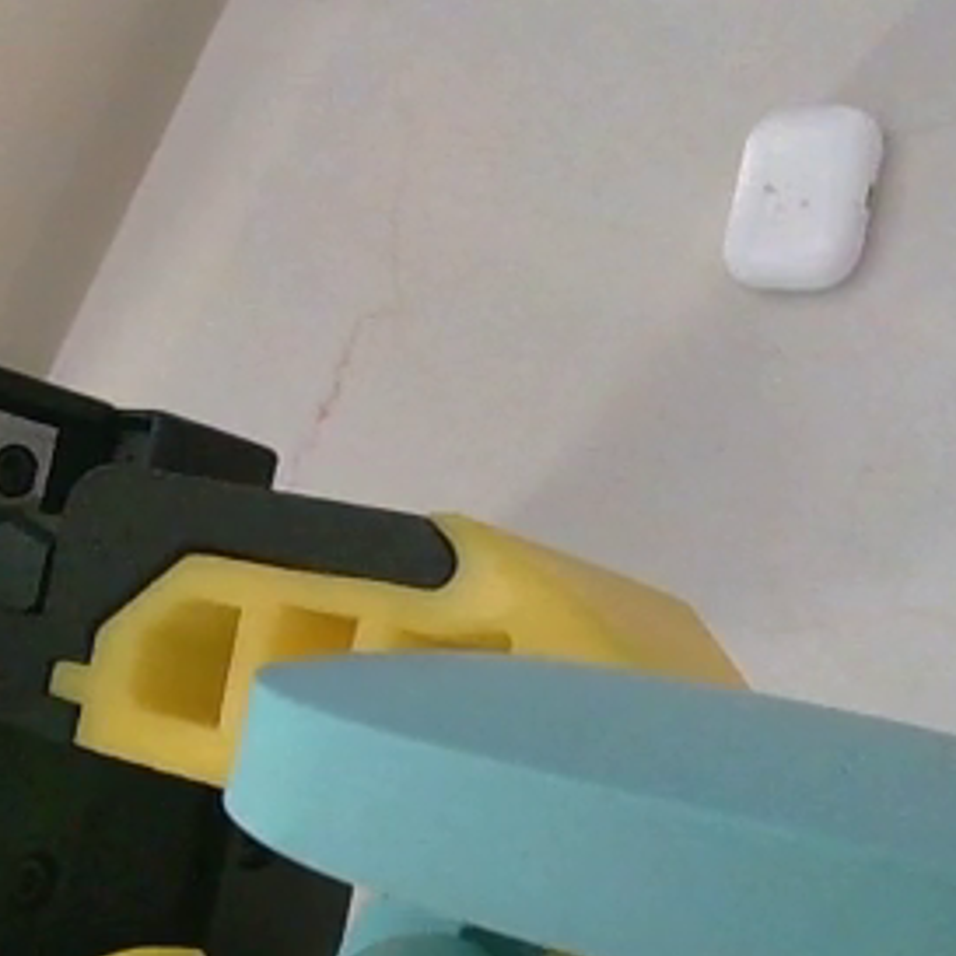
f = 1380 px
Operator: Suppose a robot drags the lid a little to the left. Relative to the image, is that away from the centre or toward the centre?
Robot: toward the centre
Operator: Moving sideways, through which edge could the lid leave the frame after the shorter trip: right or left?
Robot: right
